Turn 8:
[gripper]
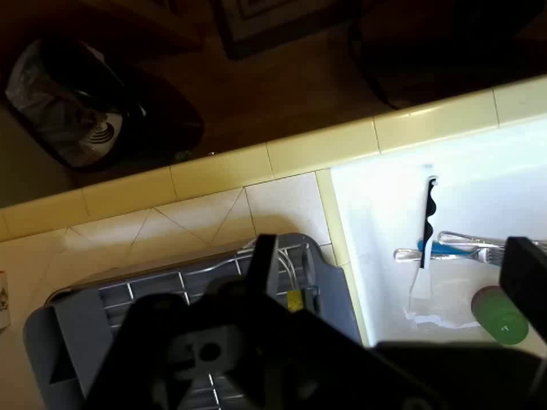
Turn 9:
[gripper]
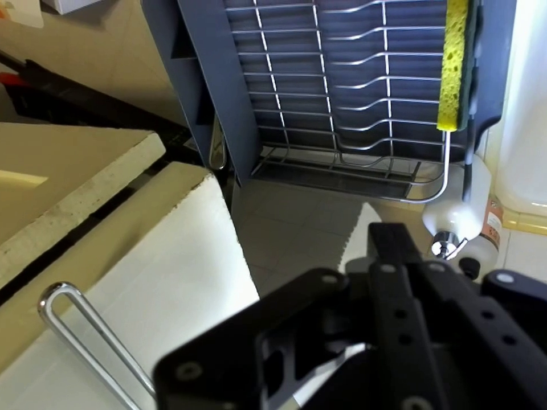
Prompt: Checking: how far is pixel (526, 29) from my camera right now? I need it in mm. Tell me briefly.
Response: 476 millimeters.

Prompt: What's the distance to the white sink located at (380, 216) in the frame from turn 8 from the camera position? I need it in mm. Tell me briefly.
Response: Roughly 749 millimeters from the viewpoint.

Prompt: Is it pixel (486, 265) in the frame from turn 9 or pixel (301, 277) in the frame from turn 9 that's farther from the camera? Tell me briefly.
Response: I think pixel (486, 265) in the frame from turn 9.

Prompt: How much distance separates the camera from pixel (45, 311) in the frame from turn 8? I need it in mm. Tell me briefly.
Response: Around 559 millimeters.

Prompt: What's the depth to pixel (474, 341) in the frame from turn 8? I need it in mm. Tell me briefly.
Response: Around 741 millimeters.

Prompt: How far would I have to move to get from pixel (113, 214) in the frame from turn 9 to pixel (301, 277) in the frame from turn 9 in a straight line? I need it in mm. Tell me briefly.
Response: They're about 231 millimeters apart.

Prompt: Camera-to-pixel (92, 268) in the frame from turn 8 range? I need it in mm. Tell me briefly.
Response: Around 701 millimeters.

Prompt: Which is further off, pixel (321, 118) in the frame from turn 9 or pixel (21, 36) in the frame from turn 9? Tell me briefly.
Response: Pixel (21, 36) in the frame from turn 9 is farther.

